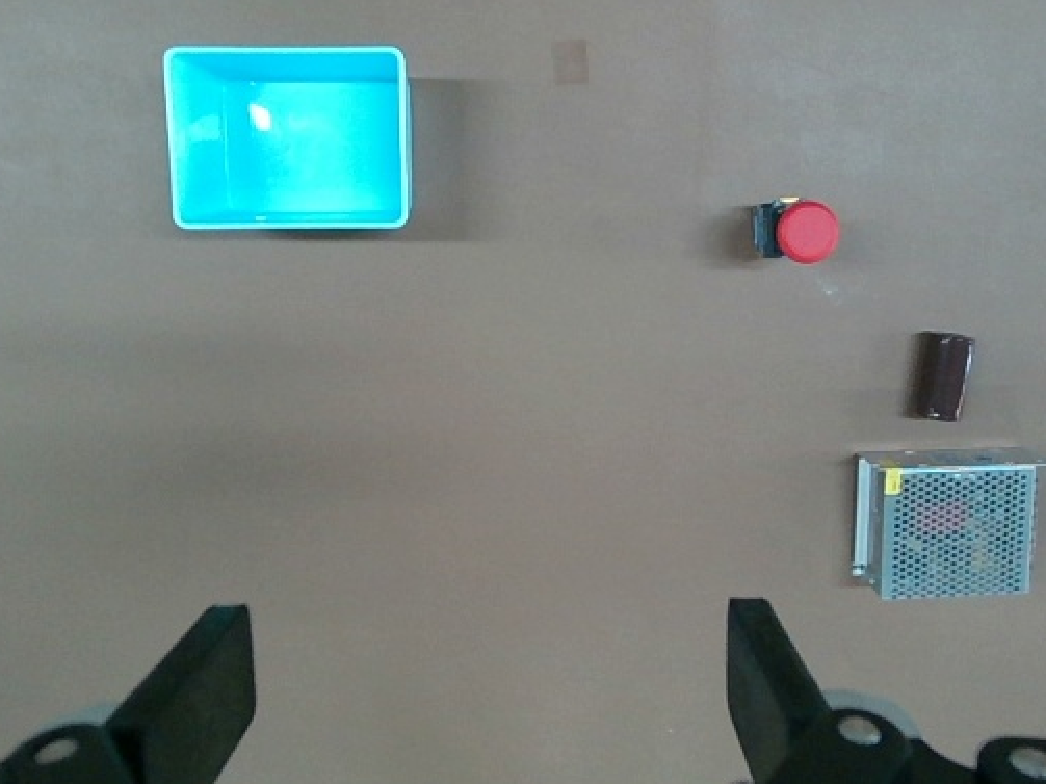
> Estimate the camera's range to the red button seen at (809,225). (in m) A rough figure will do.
~0.49m
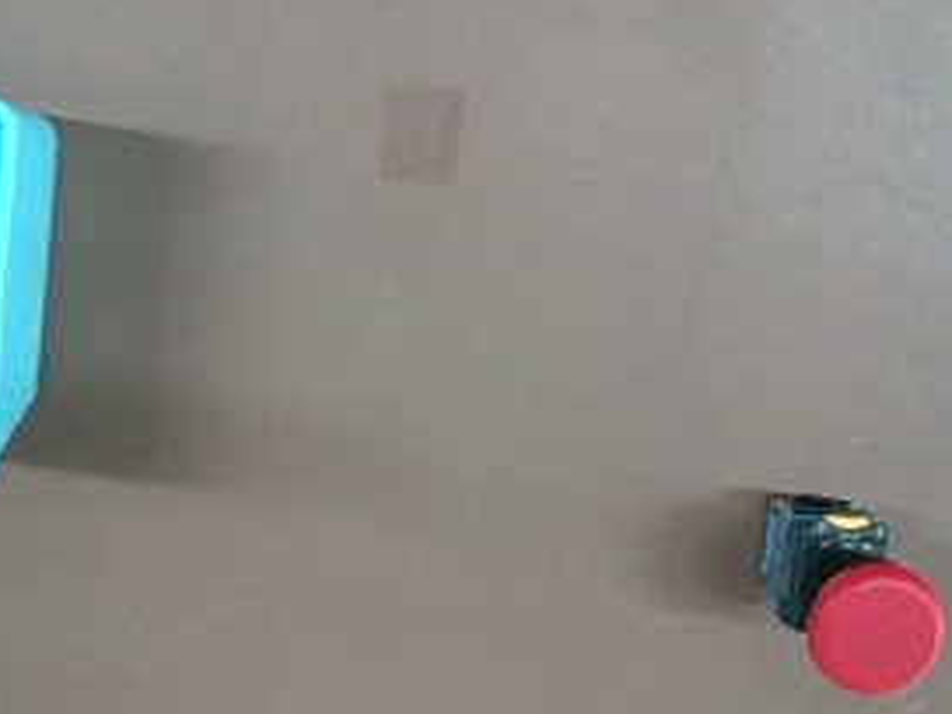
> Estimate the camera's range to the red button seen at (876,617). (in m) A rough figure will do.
~0.37m
